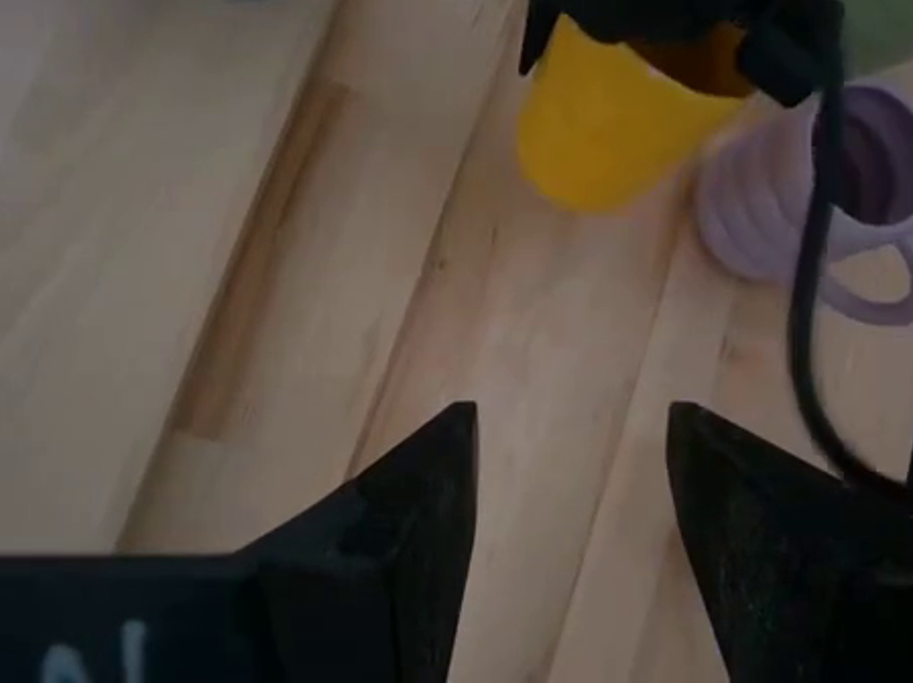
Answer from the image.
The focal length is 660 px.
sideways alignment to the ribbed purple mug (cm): right 10.8
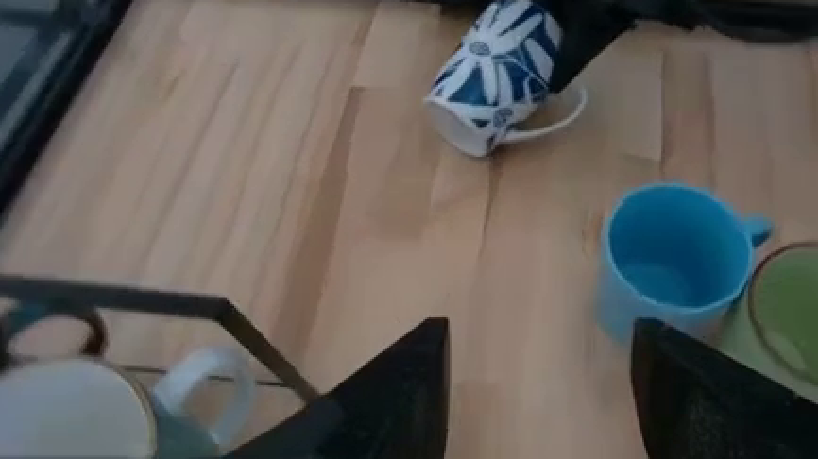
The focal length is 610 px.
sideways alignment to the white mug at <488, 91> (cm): left 1.7
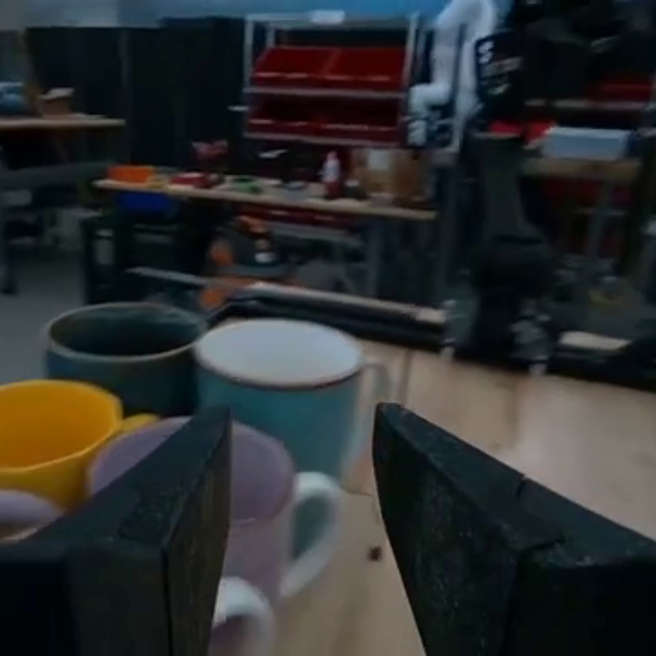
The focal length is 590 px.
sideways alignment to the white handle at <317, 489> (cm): right 1.7
